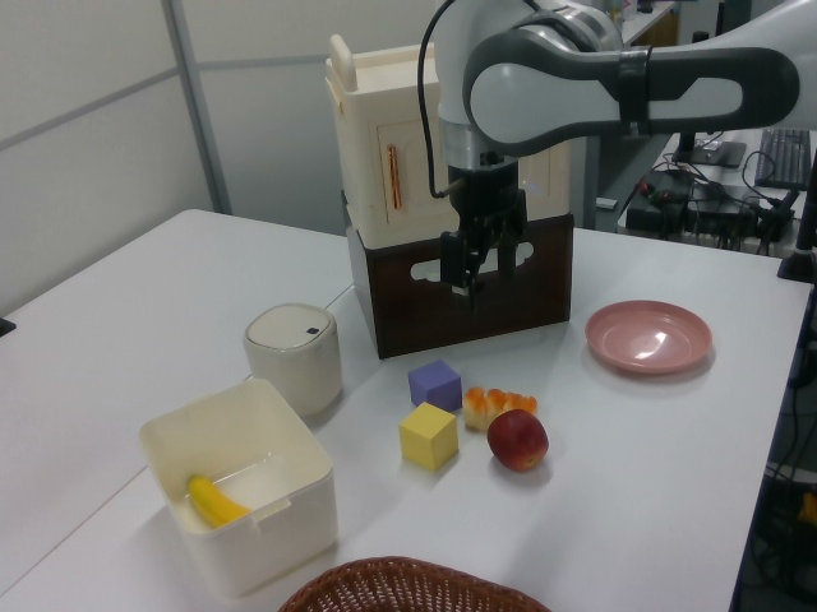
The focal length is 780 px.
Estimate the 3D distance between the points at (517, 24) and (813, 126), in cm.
27.0
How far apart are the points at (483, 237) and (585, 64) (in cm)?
27.5
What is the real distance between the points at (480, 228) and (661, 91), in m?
0.288
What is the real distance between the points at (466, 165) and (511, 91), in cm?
16.7
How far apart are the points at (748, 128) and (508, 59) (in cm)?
19.2
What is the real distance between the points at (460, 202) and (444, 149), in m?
0.059
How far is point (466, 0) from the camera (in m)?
0.707
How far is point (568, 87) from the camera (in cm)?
61.4
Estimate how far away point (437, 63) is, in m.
0.761
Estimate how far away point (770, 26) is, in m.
0.569
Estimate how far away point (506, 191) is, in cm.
81.5
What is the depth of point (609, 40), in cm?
69.9
